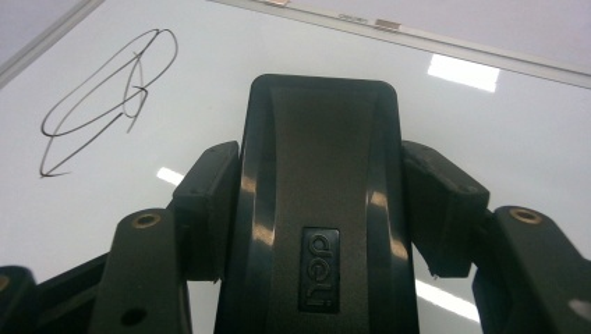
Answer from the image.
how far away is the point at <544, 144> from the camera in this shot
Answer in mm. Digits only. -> 175
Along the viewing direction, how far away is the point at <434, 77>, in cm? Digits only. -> 20.3
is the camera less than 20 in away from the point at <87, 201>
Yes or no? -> Yes
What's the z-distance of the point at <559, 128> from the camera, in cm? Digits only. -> 17.9
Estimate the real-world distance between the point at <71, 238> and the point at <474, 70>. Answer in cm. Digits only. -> 26.6
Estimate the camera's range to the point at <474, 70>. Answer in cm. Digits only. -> 20.2
